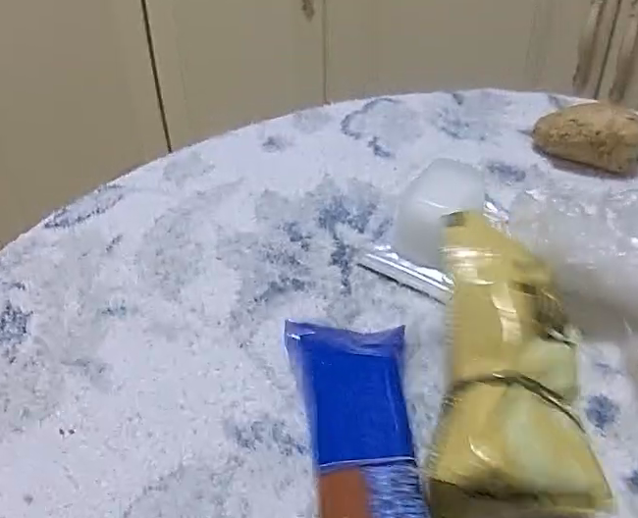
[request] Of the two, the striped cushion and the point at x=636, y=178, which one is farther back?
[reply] I don't see a striped cushion.
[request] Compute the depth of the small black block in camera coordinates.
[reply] There isn't a small black block in this view.
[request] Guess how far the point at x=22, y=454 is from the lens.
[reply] 6 inches.
